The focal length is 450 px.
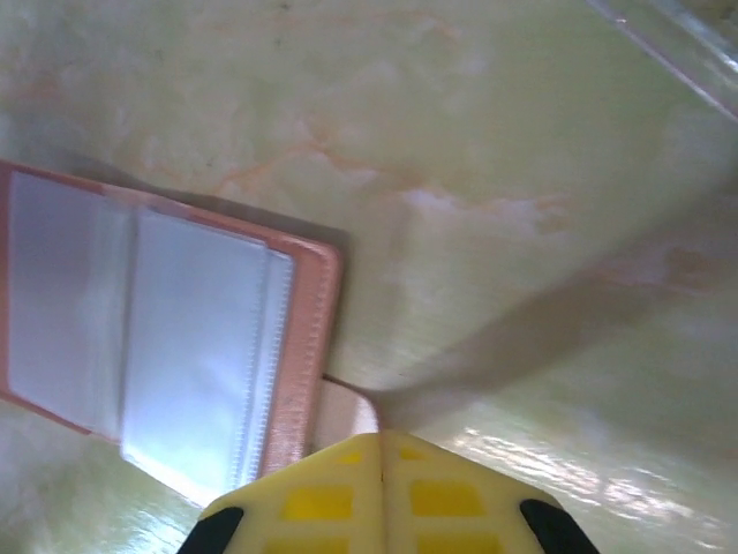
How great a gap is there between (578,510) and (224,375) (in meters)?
0.108

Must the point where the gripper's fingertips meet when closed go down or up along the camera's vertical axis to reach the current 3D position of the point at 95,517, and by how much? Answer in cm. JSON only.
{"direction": "down", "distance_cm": 7.5}

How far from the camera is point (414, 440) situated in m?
0.085

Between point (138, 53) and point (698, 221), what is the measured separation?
17.7cm

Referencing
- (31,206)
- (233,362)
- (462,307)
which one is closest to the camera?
(462,307)

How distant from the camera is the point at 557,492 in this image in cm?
11.2

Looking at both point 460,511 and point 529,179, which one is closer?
point 460,511

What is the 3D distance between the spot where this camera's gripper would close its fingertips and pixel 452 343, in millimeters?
38

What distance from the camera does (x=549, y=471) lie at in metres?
0.113

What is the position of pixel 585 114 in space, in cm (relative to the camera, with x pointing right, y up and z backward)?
(4.8, 3.6, -10.0)

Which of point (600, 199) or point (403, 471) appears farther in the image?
point (600, 199)

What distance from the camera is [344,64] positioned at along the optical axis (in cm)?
12.3

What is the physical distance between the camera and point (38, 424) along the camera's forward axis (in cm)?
21.7

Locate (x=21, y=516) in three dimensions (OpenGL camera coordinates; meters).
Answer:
(-0.186, -0.127, -0.236)

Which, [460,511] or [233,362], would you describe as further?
[233,362]

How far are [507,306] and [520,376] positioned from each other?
0.059ft

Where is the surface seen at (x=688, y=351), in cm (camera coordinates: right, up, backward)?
(6.9, -1.6, -9.6)

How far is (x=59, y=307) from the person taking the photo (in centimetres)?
18.0

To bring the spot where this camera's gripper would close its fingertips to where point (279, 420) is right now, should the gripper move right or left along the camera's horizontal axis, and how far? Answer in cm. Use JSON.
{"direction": "left", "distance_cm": 3.0}

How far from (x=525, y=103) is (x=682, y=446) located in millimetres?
85

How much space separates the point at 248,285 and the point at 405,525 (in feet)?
0.309

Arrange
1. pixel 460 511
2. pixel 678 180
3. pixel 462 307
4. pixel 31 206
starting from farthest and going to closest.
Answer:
pixel 31 206 → pixel 462 307 → pixel 678 180 → pixel 460 511

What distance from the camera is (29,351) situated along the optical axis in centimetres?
19.2

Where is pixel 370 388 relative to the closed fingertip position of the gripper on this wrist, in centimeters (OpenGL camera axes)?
(-0.2, 0.4, -3.9)

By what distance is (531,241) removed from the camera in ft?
0.354

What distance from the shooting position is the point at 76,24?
0.170 meters

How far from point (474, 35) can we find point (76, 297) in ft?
0.558
